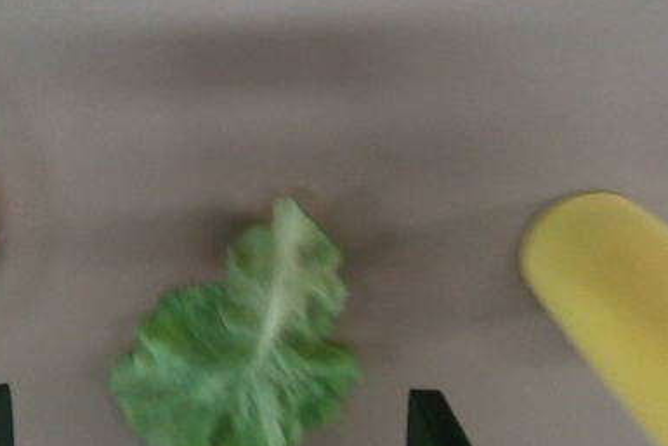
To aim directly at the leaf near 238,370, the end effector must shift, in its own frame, down.
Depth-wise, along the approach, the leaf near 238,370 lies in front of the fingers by 6.5 inches.
